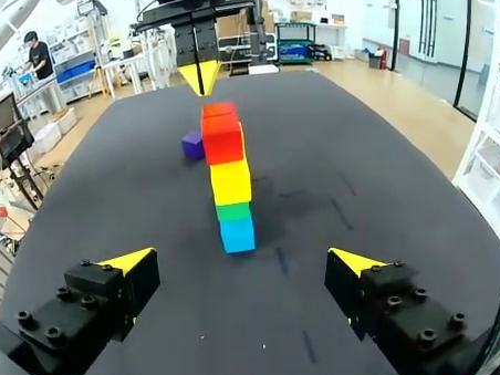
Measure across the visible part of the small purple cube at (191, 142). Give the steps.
True size ≈ 4.5 cm
Edges: (190, 131), (195, 160)
Apparent size = √((195 − 190)² + (160 − 131)²) = 29 px
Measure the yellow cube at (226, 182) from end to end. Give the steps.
True size ≈ 3.1 cm
Edges: (211, 185), (250, 179)
Apparent size = √((250 − 211)² + (185 − 179)²) = 39 px
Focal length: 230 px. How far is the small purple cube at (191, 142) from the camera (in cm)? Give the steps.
Distance = focal length × true size / apparent size = 230 × 4.5 / 29 = 35.7 cm
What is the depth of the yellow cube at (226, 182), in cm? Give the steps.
Distance = focal length × true size / apparent size = 230 × 3.1 / 39 = 18.3 cm
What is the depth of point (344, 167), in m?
0.316
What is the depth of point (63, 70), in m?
3.178
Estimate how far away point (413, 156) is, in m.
0.326
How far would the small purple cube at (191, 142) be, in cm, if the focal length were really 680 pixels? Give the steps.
Distance = focal length × true size / apparent size = 680 × 4.5 / 29 = 105.5 cm
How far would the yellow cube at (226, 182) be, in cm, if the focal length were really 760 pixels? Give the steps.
Distance = focal length × true size / apparent size = 760 × 3.1 / 39 = 60.4 cm
